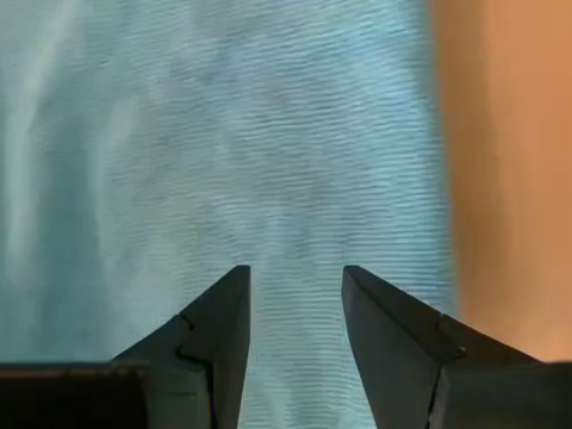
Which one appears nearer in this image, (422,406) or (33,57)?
(422,406)

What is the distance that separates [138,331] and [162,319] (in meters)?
0.012

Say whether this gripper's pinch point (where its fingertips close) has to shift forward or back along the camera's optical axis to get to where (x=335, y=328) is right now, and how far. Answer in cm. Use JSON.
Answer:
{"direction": "forward", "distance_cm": 3.2}

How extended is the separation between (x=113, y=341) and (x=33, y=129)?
0.092 m

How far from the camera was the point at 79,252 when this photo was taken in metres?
0.152

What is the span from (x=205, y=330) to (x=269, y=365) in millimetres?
88

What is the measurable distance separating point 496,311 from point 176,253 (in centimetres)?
11.6

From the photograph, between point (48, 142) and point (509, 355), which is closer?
point (509, 355)

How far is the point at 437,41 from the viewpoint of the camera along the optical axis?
129 millimetres

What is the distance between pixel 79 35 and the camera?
0.472ft

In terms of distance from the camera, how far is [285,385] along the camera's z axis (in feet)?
0.478

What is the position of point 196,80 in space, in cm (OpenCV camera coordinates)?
(-3.3, -4.9, 14.0)

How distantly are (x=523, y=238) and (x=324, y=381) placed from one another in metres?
0.085

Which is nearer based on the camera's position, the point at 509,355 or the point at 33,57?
the point at 509,355

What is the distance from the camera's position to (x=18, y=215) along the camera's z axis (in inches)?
6.06

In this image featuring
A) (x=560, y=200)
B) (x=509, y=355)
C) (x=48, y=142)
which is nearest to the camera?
(x=509, y=355)

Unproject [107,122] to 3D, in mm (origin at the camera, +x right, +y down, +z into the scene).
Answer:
(-69, -36, 145)

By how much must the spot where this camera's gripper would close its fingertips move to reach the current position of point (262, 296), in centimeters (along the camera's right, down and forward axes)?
(-1.4, 1.0, 3.4)

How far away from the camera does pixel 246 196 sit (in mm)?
141

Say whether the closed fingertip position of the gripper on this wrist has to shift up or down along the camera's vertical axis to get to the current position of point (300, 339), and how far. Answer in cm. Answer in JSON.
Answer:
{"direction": "down", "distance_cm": 2.6}

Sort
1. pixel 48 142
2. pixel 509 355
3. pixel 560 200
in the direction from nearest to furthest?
pixel 509 355, pixel 560 200, pixel 48 142

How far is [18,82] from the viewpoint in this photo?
14.9 centimetres

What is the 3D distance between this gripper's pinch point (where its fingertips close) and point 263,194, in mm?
43

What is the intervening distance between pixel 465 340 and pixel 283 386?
0.096 m

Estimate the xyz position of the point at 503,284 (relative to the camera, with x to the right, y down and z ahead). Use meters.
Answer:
(0.073, 0.024, 0.133)

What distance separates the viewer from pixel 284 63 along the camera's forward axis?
0.444 feet

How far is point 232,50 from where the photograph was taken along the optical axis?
0.450 feet
